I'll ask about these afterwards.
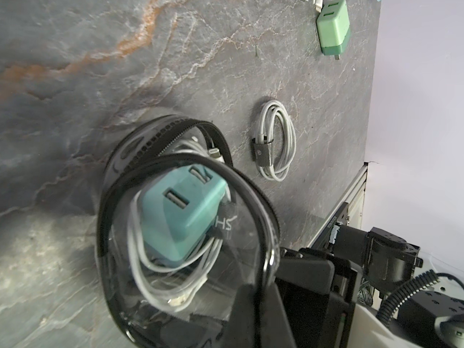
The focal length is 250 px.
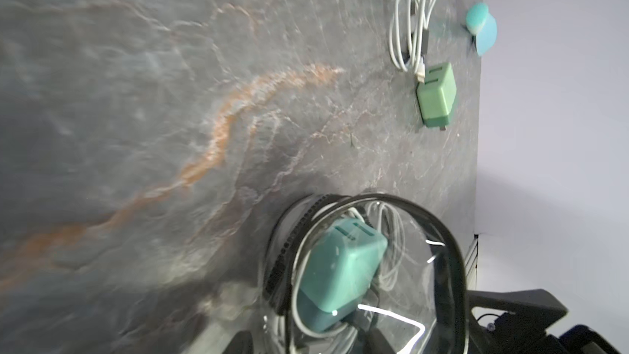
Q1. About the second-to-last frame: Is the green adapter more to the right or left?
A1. right

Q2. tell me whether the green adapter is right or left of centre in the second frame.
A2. right

